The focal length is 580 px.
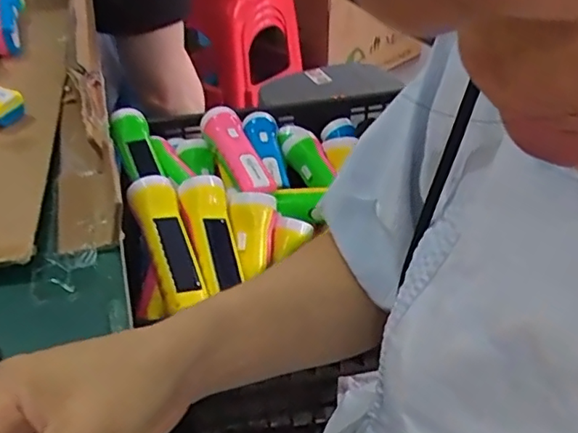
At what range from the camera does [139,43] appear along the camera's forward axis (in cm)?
120.4

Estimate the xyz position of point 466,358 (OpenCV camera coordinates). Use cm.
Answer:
(6.4, 5.1, 20.8)

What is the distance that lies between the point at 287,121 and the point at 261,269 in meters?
0.318

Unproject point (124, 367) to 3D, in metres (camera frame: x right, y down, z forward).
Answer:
(-0.074, 0.068, 0.261)

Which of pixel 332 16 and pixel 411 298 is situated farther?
pixel 332 16

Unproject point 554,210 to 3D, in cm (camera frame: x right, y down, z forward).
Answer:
(7.9, -0.2, 17.2)

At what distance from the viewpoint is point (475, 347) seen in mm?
202

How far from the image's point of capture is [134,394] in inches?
9.96

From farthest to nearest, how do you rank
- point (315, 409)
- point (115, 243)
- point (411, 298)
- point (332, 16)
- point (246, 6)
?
point (332, 16)
point (246, 6)
point (315, 409)
point (115, 243)
point (411, 298)

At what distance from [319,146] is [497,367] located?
0.628 meters

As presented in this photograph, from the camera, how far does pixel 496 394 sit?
199 millimetres

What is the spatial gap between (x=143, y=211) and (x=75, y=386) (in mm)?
384

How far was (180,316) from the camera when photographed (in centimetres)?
30.2

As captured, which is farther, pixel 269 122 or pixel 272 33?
pixel 272 33

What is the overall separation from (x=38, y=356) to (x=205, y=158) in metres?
0.536

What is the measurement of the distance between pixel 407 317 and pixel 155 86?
1109mm

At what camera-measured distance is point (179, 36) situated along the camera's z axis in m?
1.255

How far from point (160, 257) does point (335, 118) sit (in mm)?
385

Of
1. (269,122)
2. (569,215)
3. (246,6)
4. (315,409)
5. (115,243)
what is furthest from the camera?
(246,6)

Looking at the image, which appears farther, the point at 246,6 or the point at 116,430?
the point at 246,6

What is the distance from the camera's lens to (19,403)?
9.45 inches

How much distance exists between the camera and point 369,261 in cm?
36.9

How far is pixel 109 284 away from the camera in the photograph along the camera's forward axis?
0.479 meters
